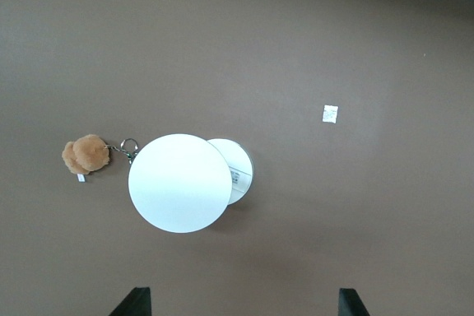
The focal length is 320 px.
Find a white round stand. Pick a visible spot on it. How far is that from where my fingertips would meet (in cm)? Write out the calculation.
Where the fingertips would meet: at (245, 295), depth ≈ 16.4 cm
White round stand: at (239, 160), depth ≈ 54.9 cm
Forward = object depth − fingertip depth = 54.9 − 16.4 = 38.5 cm
Right of the fingertips ≈ -3.6 cm
Down from the fingertips ≈ -8.6 cm
Straight-line distance = √(forward² + right² + down²) = √(38.5² + (-3.6)² + (-8.6)²) = 39.6 cm
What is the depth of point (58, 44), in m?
0.57
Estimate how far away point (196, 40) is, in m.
0.56
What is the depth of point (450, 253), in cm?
58.7
